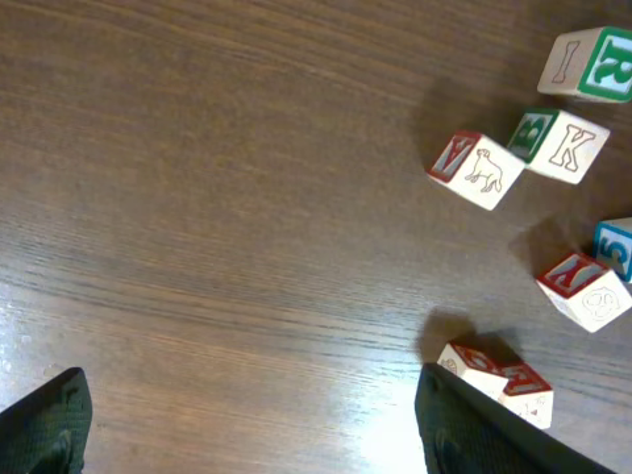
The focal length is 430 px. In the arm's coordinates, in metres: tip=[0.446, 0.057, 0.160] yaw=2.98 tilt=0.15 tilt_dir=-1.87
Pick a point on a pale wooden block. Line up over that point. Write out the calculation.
Pale wooden block: pixel (475, 169)
Where the gripper would land: (250, 209)
Offset right in the picture ≈ 0.117 m
Offset up in the picture ≈ 0.030 m
Picture right, in the arm's axes = (cos(yaw), sin(yaw)) = (cos(2.98), sin(2.98)) = (-0.987, 0.161)
Picture up, in the arm's axes = (-sin(yaw), cos(yaw)) = (-0.161, -0.987)
Move = offset right × picture right + offset up × picture up = 0.117 × (-0.987, 0.161) + 0.030 × (-0.161, -0.987) = (-0.120, -0.011) m
Target = tip + move = (0.446, 0.057) + (-0.120, -0.011) = (0.326, 0.046) m
Distance to move = √((-0.120)² + (-0.011)²) = 0.121 m
Lined up before the move (within 0.02 m)? 0.121 ≥ 0.02, so no
